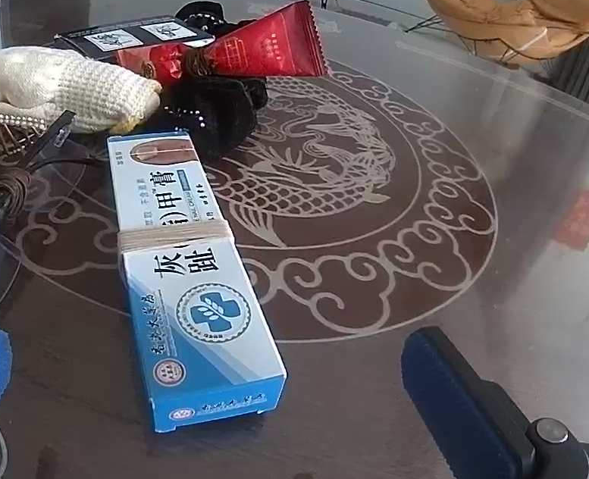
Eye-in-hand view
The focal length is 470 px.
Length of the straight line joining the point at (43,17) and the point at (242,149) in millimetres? 292
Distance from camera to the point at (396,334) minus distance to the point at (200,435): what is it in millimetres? 53
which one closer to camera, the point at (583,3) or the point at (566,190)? point at (566,190)
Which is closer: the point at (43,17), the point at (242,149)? point at (242,149)
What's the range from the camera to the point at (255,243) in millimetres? 215
